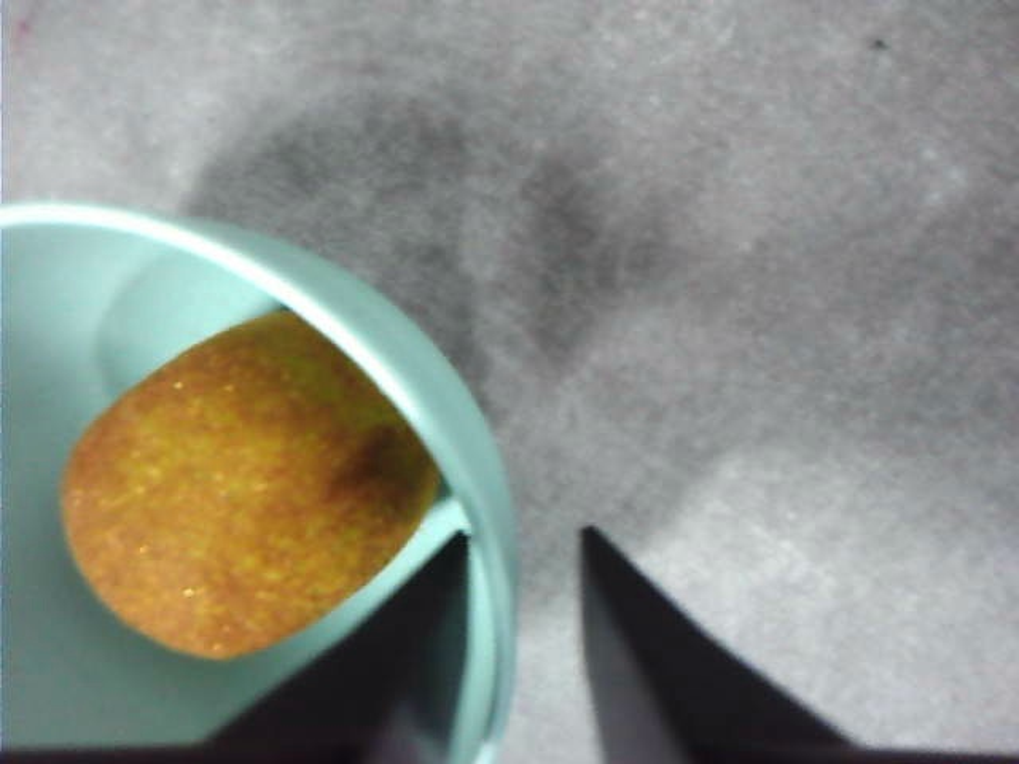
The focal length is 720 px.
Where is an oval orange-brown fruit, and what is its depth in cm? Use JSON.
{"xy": [238, 484], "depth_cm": 11.4}
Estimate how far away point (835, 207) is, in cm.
12.6
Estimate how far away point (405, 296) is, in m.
0.148
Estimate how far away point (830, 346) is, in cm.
13.3
